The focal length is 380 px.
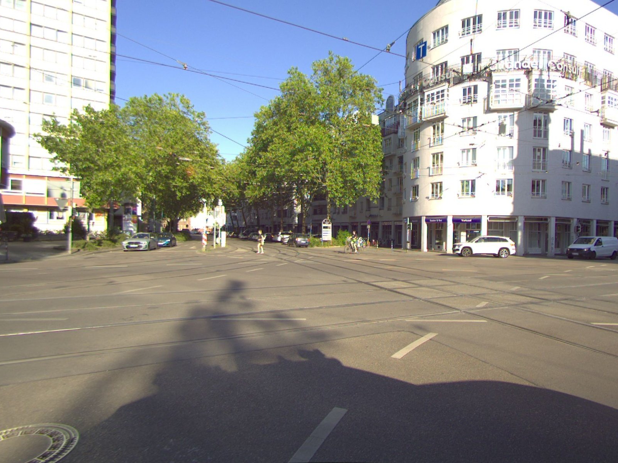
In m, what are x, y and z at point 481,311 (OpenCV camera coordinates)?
(3.32, 1.49, 7.12)

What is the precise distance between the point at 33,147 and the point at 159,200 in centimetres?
2089

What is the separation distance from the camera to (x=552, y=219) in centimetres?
3267

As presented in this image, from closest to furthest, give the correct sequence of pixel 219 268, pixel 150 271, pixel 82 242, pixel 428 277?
pixel 428 277 < pixel 150 271 < pixel 219 268 < pixel 82 242

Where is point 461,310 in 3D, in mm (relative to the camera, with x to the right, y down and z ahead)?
(2989, 1476, 7240)

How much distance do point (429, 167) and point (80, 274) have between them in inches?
1257

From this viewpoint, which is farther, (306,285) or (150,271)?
(150,271)

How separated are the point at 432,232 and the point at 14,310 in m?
38.4

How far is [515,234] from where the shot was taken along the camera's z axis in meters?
32.5

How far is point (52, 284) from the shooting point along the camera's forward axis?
9.87 meters

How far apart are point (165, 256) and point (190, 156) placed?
28499 mm

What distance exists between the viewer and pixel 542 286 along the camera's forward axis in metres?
10.3

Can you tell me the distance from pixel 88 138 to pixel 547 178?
38.1 metres

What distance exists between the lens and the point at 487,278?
11871 millimetres

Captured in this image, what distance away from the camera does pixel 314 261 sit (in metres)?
17.4

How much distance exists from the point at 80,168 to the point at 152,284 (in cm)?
2210

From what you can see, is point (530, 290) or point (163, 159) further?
point (163, 159)

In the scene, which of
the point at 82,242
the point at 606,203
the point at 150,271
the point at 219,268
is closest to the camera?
the point at 150,271

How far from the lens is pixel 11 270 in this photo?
12.7 metres

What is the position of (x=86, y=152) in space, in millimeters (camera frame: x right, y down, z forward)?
(-15073, -5152, 26980)

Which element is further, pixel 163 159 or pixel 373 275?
pixel 163 159

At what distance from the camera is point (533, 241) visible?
3637 centimetres

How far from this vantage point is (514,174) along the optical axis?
32.4 m
